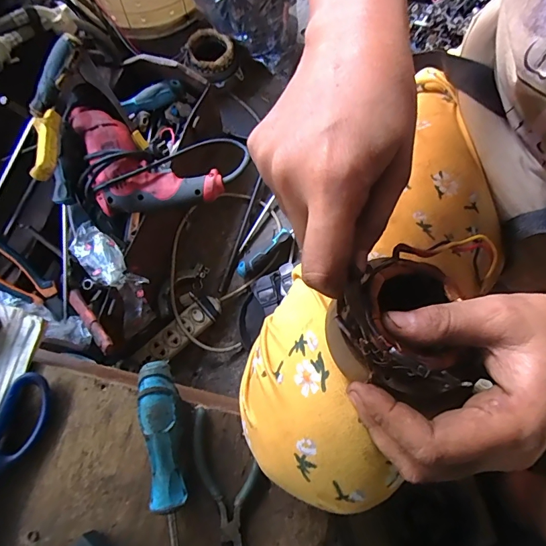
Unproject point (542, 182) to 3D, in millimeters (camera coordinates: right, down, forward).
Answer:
(207, -69, 292)

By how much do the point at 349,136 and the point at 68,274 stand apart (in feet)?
1.768

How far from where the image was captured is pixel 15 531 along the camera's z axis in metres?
0.308

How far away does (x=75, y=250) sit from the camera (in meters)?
0.572

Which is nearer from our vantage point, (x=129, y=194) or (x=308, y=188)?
(x=308, y=188)

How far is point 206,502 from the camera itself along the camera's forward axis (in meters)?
0.311

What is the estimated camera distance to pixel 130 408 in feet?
1.080

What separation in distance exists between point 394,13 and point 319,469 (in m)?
0.234

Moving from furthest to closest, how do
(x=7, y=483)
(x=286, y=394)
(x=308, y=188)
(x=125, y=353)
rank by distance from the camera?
(x=125, y=353) → (x=7, y=483) → (x=286, y=394) → (x=308, y=188)

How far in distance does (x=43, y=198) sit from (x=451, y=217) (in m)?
0.572

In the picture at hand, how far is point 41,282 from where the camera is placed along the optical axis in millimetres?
577

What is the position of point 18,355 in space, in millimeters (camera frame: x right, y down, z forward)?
(-218, 71, 336)

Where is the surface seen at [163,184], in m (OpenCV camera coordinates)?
(-0.155, -0.124, 0.554)

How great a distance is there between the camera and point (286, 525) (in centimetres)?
30.8

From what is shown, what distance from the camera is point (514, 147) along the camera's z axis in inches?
11.71

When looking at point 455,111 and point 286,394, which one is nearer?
point 286,394

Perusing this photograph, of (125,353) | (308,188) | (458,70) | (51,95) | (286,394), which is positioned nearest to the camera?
(308,188)

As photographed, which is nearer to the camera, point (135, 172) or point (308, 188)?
point (308, 188)

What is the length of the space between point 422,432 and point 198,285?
0.554 meters

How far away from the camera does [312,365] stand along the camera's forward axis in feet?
0.733

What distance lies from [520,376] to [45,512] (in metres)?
0.358

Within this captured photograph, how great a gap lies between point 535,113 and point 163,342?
57.3 cm

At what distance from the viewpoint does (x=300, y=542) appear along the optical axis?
0.305 metres
